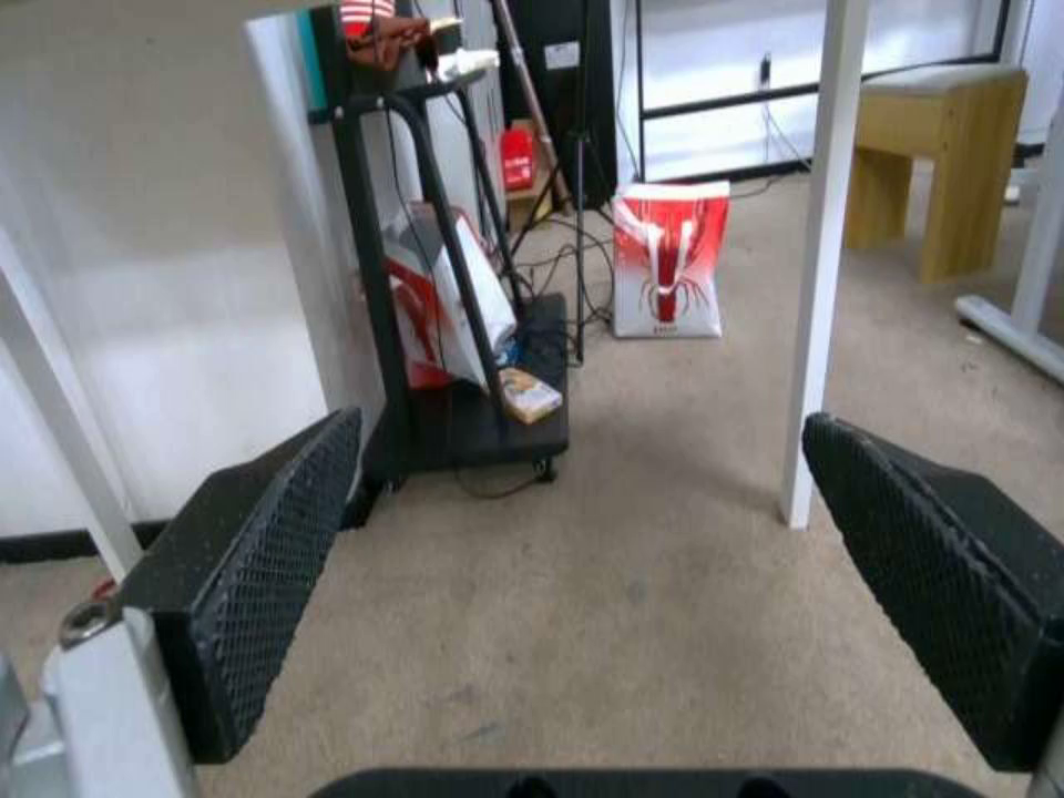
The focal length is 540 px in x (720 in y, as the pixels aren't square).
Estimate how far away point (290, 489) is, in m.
0.085
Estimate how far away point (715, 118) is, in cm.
264.8
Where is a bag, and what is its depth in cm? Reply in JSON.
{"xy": [666, 225], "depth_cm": 136.1}
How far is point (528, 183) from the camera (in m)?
2.366
